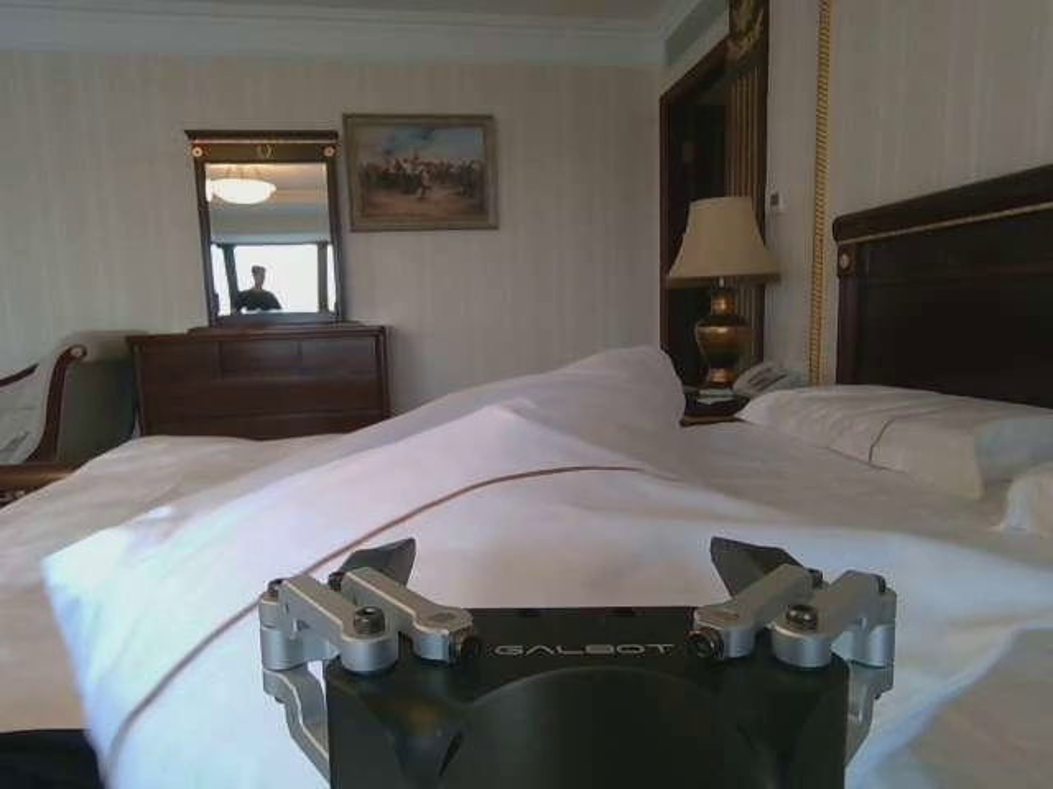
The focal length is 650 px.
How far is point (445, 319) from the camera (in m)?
3.610
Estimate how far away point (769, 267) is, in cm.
236.3
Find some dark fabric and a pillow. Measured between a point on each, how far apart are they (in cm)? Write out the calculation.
Dark fabric: pixel (38, 760), depth ≈ 39.8 cm
Pillow: pixel (1029, 505), depth ≈ 93.5 cm
Difference in the image plane ≈ 103.1 cm
Depth difference = 93.5 - 39.8 = 53.7 cm
Total distance = √(difference in the image plane² + depth difference²) = √(103.1² + 53.7²) = 116.2 cm
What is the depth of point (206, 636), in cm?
29.5
